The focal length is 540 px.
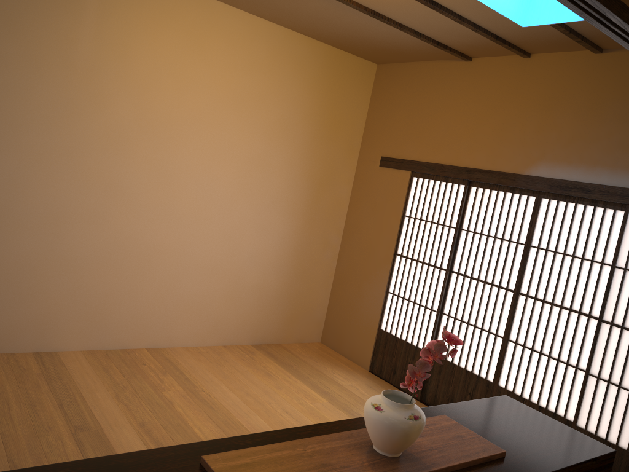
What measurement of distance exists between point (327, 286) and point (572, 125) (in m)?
2.95

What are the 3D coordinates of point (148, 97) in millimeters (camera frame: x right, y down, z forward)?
(-1342, -995, 4413)

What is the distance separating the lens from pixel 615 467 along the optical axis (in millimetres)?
3542

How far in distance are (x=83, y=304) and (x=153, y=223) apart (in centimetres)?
85

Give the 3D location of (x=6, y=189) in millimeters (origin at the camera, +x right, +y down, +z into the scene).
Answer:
(-2224, -221, 3932)

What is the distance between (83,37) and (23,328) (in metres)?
2.25

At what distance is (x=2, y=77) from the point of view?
3.79 meters

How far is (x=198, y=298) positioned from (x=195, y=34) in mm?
2326

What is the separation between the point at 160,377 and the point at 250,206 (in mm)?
1741

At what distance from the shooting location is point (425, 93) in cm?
518

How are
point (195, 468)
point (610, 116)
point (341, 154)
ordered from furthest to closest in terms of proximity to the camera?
point (341, 154), point (610, 116), point (195, 468)

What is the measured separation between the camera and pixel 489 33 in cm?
400

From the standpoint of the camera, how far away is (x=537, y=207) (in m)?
4.21

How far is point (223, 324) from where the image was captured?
5225mm

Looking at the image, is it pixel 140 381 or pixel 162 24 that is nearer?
pixel 140 381

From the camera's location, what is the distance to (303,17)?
4.59 metres

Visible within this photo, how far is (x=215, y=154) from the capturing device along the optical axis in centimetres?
485

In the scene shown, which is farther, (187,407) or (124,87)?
(124,87)

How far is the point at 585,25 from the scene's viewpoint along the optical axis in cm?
351

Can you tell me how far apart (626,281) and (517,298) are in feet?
5.99

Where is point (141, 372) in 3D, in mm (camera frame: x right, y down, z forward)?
(-1354, 1193, 4263)

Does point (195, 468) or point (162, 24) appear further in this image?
point (162, 24)

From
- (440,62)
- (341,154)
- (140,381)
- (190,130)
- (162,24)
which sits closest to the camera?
(140,381)
